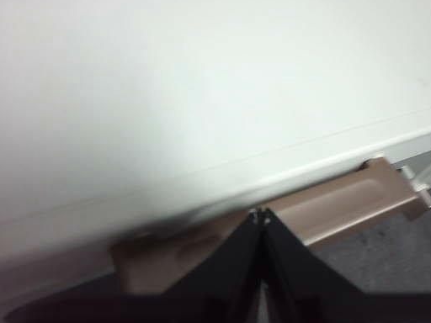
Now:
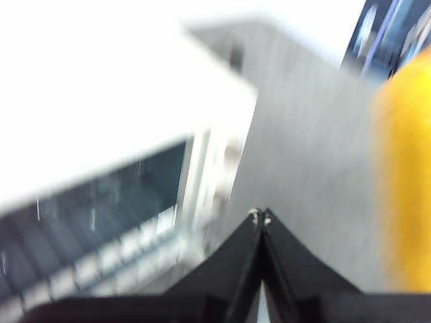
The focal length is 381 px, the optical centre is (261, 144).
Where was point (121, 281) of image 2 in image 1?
hidden
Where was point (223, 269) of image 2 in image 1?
on the gripper
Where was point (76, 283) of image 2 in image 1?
hidden
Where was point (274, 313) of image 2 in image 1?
on the gripper
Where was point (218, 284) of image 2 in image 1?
on the gripper
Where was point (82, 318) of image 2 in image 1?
on the gripper
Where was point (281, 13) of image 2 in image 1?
out of view
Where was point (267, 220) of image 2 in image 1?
on the gripper
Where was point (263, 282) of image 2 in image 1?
on the gripper
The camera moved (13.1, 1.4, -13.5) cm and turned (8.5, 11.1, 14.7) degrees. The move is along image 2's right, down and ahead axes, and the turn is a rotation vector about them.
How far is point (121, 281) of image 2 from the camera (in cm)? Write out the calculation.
Same point in image 1: hidden, so can't triangulate
Estimated depth ~ 44.7 cm
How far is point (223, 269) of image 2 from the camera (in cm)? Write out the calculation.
Same point in image 1: it moves with the camera, so can't triangulate
Estimated depth ~ 8.9 cm
